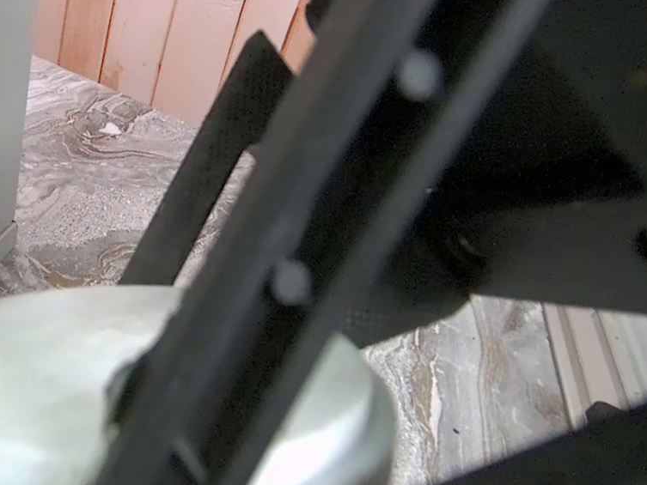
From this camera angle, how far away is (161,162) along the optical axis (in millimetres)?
486

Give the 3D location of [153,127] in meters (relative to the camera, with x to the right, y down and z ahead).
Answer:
(-0.158, -0.101, 0.524)

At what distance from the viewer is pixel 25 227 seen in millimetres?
357

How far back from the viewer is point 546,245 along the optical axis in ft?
0.344

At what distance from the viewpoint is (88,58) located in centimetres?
62.0

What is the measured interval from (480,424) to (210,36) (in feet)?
1.365

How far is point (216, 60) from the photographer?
24.00 inches

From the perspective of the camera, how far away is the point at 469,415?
417 mm

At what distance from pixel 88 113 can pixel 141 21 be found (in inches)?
5.98

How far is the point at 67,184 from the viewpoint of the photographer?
1.340ft

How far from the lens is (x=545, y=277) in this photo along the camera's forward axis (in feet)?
0.362

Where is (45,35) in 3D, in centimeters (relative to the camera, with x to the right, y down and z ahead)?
(-31.7, -22.7, 60.9)

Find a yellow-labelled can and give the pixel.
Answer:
(22, 415)
